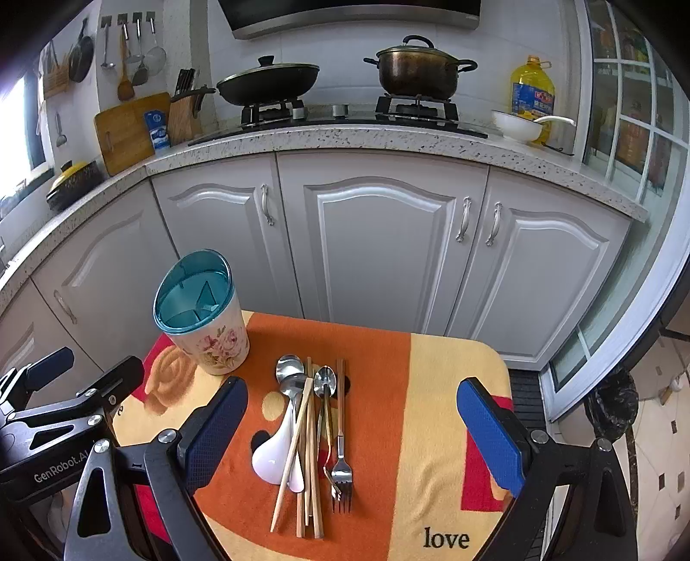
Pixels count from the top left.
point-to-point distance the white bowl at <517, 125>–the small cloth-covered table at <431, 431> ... 70.4 centimetres
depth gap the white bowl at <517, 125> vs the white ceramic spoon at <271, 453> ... 18.2 centimetres
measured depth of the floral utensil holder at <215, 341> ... 29.9 centimetres
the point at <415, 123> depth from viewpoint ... 45.4 centimetres
